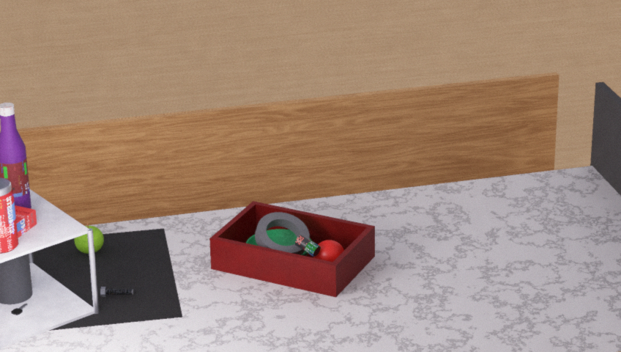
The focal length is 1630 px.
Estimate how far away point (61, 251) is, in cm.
361.5
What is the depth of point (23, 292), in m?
3.389
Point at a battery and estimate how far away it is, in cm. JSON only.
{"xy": [307, 246], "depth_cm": 345.7}
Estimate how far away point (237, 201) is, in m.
4.120
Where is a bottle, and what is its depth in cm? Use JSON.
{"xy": [13, 157], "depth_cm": 329.7}
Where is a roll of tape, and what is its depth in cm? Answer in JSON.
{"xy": [283, 222], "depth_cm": 354.3}
